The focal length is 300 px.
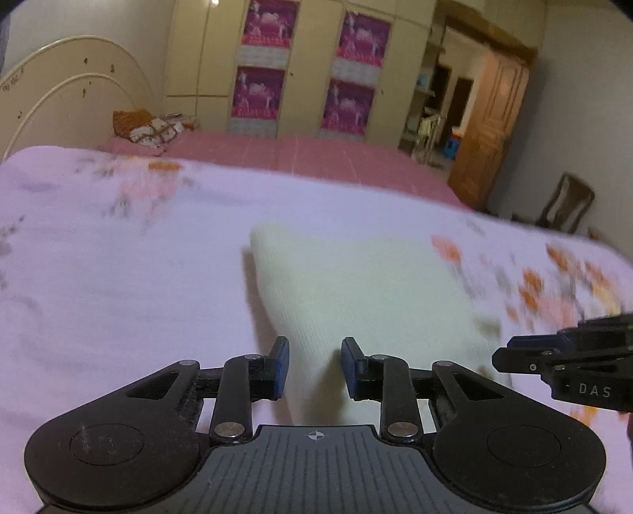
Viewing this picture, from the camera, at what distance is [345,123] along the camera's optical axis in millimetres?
2159

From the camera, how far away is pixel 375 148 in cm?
194.2

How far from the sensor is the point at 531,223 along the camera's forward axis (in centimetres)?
217.2

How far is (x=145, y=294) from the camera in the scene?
248 mm

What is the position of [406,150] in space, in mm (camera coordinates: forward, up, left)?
(2628, 1206, -888)

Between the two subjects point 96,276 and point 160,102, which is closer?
point 96,276

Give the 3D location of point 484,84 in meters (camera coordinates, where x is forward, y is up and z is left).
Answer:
(2.410, 2.117, -1.892)

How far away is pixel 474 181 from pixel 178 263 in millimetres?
3271

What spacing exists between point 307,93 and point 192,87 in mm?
898

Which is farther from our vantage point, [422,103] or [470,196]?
[470,196]

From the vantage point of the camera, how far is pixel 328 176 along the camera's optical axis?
1316 millimetres

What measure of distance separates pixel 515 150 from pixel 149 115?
324.5 cm

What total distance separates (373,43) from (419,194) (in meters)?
1.422

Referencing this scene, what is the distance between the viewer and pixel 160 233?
308mm

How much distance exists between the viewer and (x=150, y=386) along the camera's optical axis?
0.078 m

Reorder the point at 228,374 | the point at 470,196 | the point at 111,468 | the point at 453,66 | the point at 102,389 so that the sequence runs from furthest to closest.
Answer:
1. the point at 453,66
2. the point at 470,196
3. the point at 102,389
4. the point at 228,374
5. the point at 111,468

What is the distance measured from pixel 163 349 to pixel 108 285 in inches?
3.94

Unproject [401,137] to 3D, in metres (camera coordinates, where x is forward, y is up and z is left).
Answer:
(2.293, 1.174, -0.739)

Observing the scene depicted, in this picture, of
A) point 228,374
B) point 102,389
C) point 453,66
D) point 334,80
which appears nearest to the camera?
point 228,374

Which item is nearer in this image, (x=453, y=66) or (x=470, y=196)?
(x=470, y=196)

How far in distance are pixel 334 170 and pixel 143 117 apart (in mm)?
1227

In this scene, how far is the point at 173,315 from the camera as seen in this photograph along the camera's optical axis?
239 millimetres

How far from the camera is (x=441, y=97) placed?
4255 millimetres
